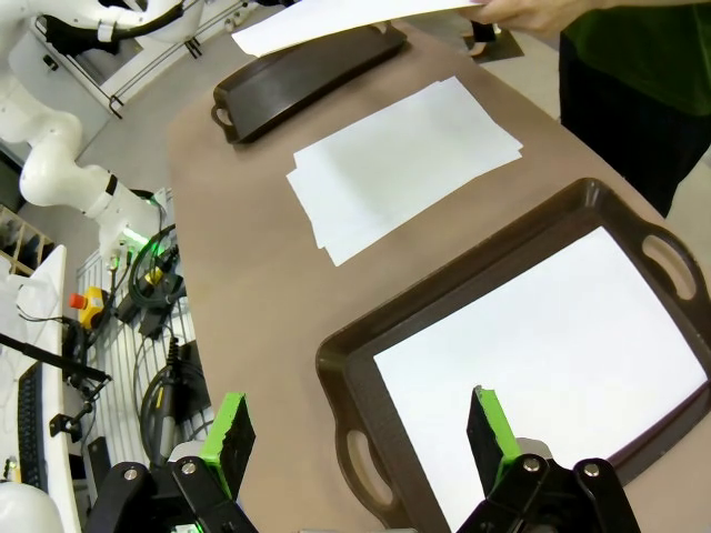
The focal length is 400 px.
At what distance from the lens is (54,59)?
10.048 ft

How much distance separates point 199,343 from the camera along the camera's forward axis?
0.539m

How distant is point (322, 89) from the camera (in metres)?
0.673

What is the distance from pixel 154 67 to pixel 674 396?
16.570ft

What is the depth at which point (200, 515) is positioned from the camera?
0.071 metres

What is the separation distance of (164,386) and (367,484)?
0.465 meters

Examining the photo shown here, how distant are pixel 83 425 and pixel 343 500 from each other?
0.797m

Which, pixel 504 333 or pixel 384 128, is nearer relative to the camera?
pixel 504 333

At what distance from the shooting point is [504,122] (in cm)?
51.3

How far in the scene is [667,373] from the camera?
300 millimetres

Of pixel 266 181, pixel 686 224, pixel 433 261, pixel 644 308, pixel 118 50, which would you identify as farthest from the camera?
pixel 118 50

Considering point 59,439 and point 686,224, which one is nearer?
point 59,439

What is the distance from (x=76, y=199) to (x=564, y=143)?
94.0 cm

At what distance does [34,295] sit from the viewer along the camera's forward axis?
3.229 ft

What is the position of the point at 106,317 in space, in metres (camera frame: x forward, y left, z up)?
(0.847, 0.615, -0.096)

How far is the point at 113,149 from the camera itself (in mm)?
3366

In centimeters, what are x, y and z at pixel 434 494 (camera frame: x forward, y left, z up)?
(33.8, -7.4, -20.6)

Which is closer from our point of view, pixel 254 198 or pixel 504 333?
pixel 504 333

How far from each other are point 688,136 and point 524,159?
14.15 inches

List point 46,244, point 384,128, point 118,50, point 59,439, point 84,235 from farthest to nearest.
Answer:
point 118,50 > point 46,244 > point 84,235 > point 59,439 > point 384,128

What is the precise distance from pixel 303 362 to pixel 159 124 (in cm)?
347.1

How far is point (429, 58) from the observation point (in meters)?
0.641

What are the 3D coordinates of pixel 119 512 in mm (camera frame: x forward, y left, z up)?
(67, 53, -53)
